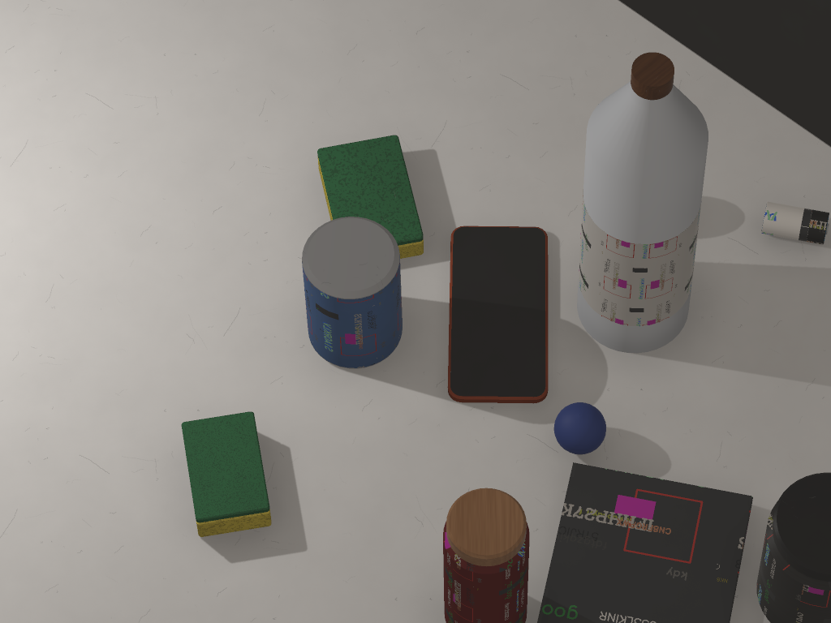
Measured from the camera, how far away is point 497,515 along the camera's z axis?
2.102 m

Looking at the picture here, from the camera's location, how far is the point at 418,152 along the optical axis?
2.447m

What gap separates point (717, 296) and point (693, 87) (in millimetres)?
205

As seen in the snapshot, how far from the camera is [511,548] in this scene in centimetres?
208.9

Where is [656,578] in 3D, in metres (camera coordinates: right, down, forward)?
(0.178, 0.198, 2.224)

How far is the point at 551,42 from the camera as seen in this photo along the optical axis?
2.505 m

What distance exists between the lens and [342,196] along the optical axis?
239.4 centimetres

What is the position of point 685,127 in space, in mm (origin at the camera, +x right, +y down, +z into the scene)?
(192, -131, 2137)

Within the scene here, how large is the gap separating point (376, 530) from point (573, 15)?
51.2 centimetres

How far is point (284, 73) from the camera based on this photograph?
249.2 centimetres

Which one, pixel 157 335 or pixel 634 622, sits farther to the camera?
pixel 157 335

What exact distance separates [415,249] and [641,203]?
0.896 ft

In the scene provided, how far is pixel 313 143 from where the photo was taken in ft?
8.052

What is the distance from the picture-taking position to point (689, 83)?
248.0 centimetres

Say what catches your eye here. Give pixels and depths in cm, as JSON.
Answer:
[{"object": "ball", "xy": [579, 428], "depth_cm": 226.5}, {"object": "battery", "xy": [795, 223], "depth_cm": 237.7}]

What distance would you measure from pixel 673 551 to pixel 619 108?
0.342m
